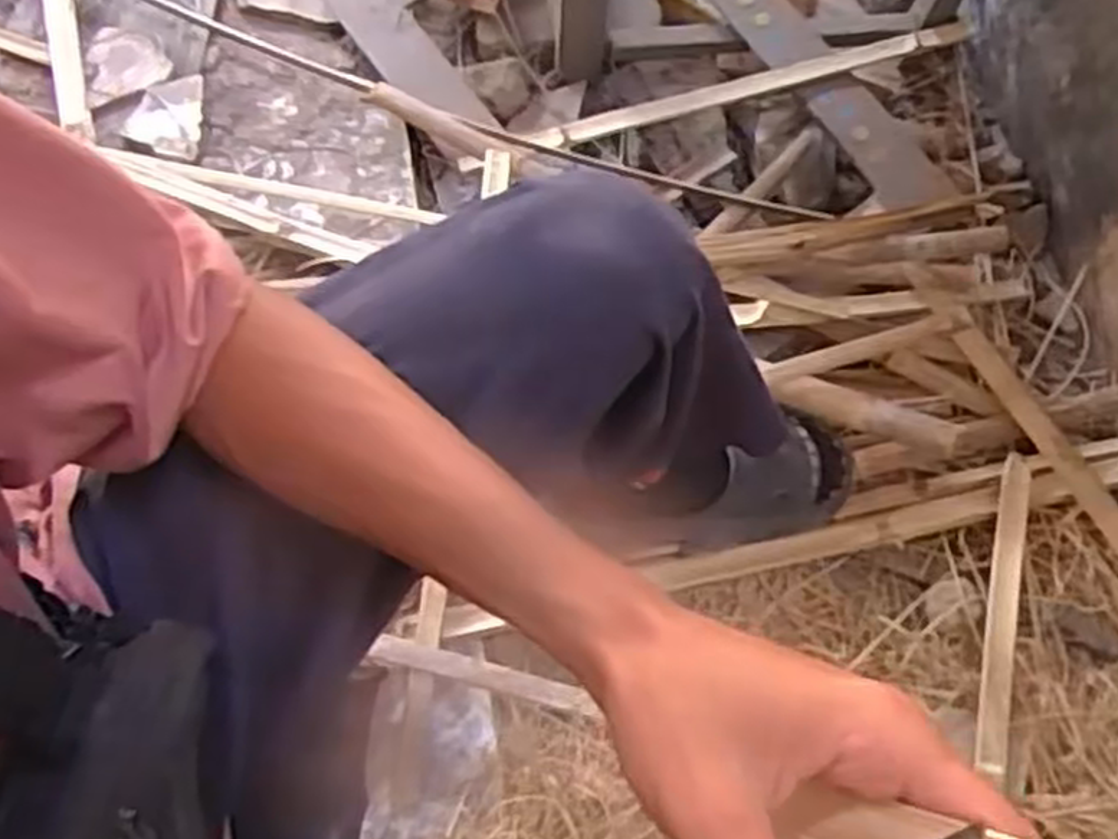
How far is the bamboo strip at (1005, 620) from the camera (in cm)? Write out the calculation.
Edges: (1016, 454), (988, 775)
Physical span: about 29.1 cm
Apparent span = sqrt((1016 - 988)^2 + (775 - 454)^2) = 322 px
Focal length: about 1050 px
Distance = focal length * physical span / apparent span = 1050 * 29.1 / 322 = 94.9 cm
